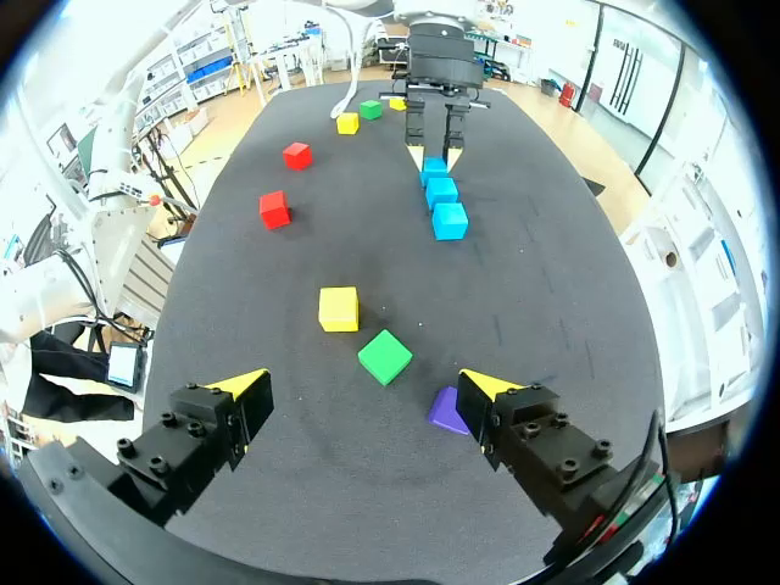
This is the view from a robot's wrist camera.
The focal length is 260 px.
Operator: Hey, how wide's the green cube at column 385, row 356, in centimetres? Round it.
Robot: About 3 cm
Operator: Judging from the image, how far is the yellow cube at column 336, row 301 from the blue cube at column 451, row 219, in centimetres? Round it.
Robot: About 14 cm
Operator: Roughly how far is the red cube at column 274, row 212 from the green cube at column 385, row 356 in the actual scene, in centimetres? Round it.
Robot: About 20 cm
